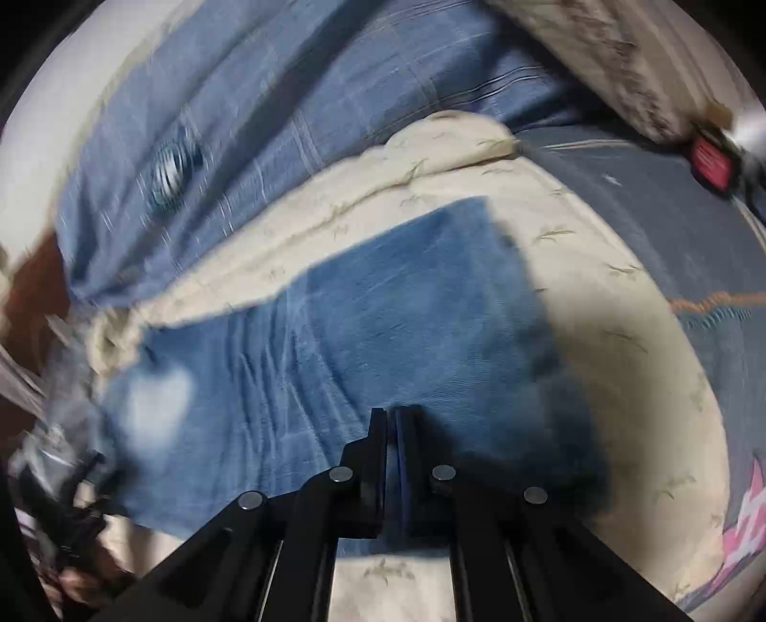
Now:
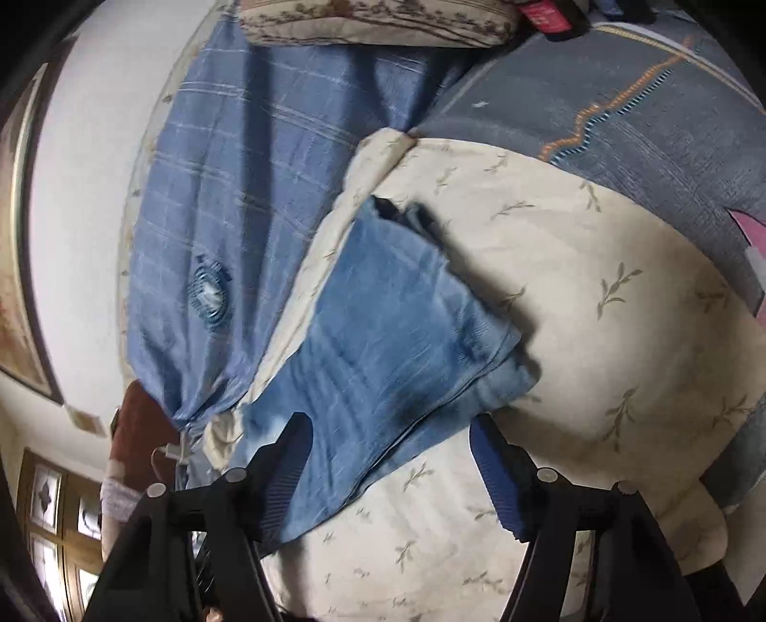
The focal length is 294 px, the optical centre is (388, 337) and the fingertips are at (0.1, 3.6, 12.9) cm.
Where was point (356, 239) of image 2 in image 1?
[429, 236]
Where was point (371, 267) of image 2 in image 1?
[433, 284]
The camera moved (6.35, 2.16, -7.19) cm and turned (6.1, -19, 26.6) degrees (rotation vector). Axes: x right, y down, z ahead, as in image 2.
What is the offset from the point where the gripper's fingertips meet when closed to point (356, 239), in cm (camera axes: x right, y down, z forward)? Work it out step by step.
Same point in image 1: (429, 236)
Lens distortion: small
Corrected for the turn = (429, 236) rotated by (-6.1, 19, -26.6) degrees = (483, 232)
Disparity in x = 483 - 356 = 127 px
Pixels from centre = 483 - 388 = 95 px
Depth = (focal length * move right - pixels from centre * move ahead) / disparity = (294 * 6.35 - 95 * (-7.19)) / 127 = (1866.9 - (-683.05)) / 127 = 2549.95 / 127 = 20.1 cm
Right of the camera: about -2.2 cm
Down from the camera: about -6.9 cm
From the fingertips = (right, down, depth) - fingertips = (-2.2, -6.9, 20.1) - (0.1, 3.6, 12.9) = (-2.3, -10.5, 7.2) cm
Would the fingertips close on that exact spot? no
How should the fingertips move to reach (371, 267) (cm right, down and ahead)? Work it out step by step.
Same point in image 1: (433, 284)
Lens distortion: small
Corrected for the turn = (433, 284) rotated by (-6.1, 19, -26.6) degrees = (512, 272)
Disparity in x = 512 - 371 = 141 px
Pixels from centre = 512 - 388 = 124 px
Depth = (focal length * move right - pixels from centre * move ahead) / disparity = (294 * 6.35 - 124 * (-7.19)) / 141 = (1866.9 - (-891.56)) / 141 = 2758.46 / 141 = 19.6 cm
Right of the camera = (x - centre x) * depth / focal length = (371 - 388) * 19.6 / 294 = -1.1 cm
Down from the camera = (y - centre y) * depth / focal length = (267 - 337) * 19.6 / 294 = -4.7 cm
From the fingertips = (right, down, depth) - fingertips = (-1.1, -4.7, 19.6) - (0.1, 3.6, 12.9) = (-1.2, -8.3, 6.7) cm
Would the fingertips close on that exact spot? no
